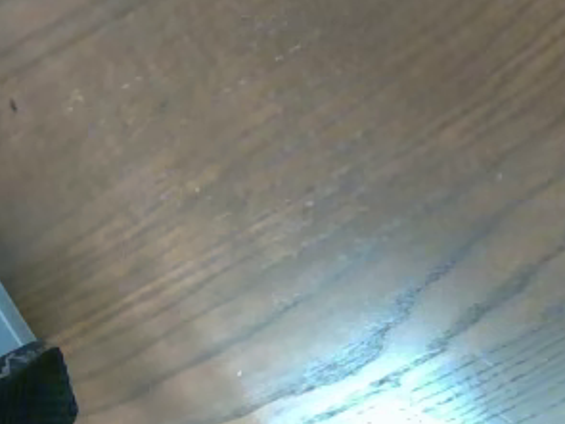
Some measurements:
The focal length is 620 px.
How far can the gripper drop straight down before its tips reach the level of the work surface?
About 162 millimeters
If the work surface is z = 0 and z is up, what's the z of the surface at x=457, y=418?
About 0 millimeters
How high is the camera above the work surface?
About 251 millimeters
